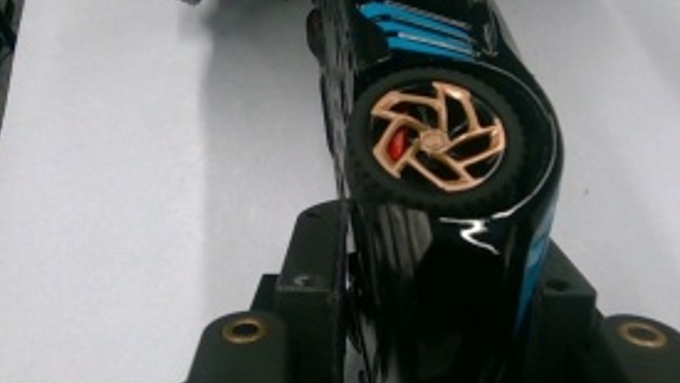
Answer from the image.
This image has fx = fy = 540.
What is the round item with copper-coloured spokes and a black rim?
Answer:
A toy car wheel
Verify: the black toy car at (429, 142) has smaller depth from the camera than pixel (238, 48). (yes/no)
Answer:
Yes
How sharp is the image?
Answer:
Rather soft and slightly blurry
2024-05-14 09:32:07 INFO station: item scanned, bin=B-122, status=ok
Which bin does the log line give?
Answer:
B-122
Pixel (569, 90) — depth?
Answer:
154 mm
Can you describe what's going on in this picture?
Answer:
A glossy black toy car with blue details is between the dark jaws of a gripper, with one of its wheels facing the camera. Behind it is a plain, pale grey surface. Small dark shapes are cut off at the top and left edges.
